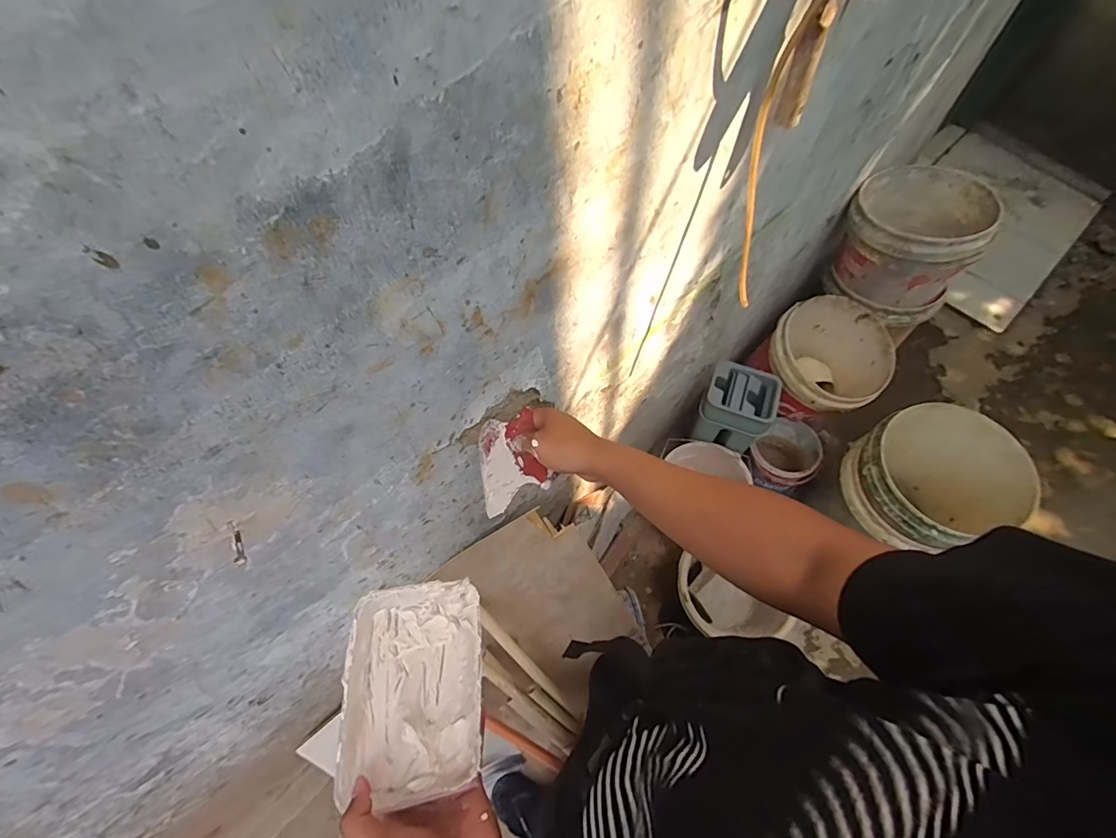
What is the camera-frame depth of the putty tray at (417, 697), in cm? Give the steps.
Opposite edges: (408, 584), (407, 808)
True size parallel to the image plane ≈ 20.4 cm
Size in pixels = √((408 - 407)² + (808 - 584)²) = 224 px
Focal length ≈ 480 px
Depth = focal length × true size / size in pixels = 480 × 20.4 / 224 = 43.7 cm
